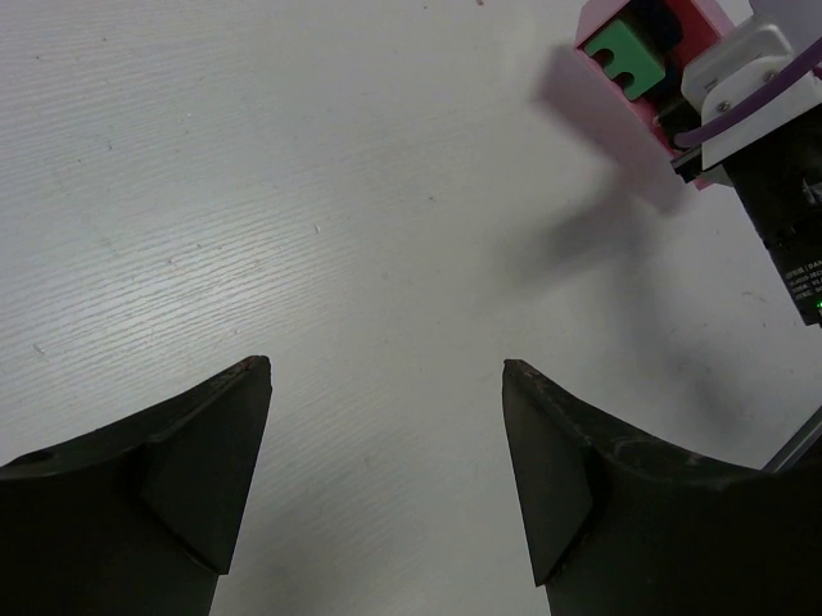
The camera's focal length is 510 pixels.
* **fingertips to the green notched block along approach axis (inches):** 12
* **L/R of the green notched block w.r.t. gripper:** right
